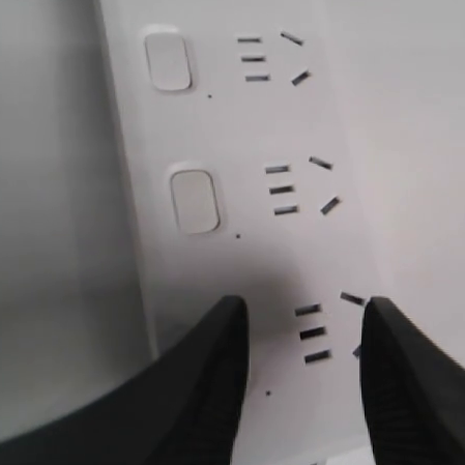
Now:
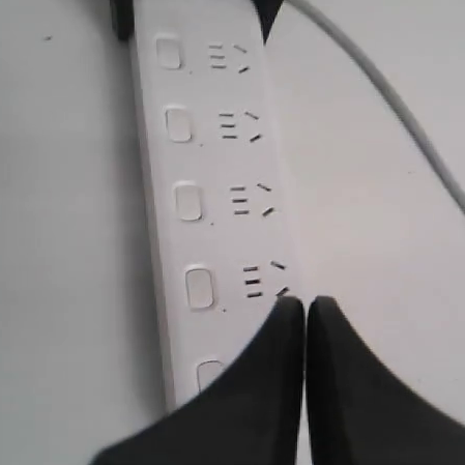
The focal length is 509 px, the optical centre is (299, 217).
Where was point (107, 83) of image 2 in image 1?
out of view
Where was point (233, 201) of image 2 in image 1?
[246, 59]
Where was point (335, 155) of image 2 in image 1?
[400, 4]
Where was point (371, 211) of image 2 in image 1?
[456, 88]
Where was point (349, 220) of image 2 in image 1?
[424, 100]
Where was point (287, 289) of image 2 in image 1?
[338, 201]
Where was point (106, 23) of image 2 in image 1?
out of view
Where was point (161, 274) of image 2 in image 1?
[129, 180]
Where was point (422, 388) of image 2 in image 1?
out of view
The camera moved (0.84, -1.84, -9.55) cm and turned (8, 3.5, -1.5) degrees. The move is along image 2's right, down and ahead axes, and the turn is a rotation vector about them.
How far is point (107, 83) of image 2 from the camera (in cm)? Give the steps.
Match in image 1: out of view, so can't triangulate
Depth by eye ≈ 28.0 cm
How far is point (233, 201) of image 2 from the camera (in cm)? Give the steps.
Match in image 1: (246, 59)
Lens distortion: small
Corrected for the turn = (246, 59) rotated by (-8, -3.5, 1.5) degrees = (220, 132)
Parallax in y = 132 - 201 = -69 px
Pixels from centre = 132 - 217 = -85 px
Depth = (focal length * move down - pixels from centre * move ahead) / parallax = (509 * (-1.84) - (-85) * (-9.55)) / (-69) = (-936.56 - 811.75) / (-69) = -1748.31 / (-69) = 25.3 cm
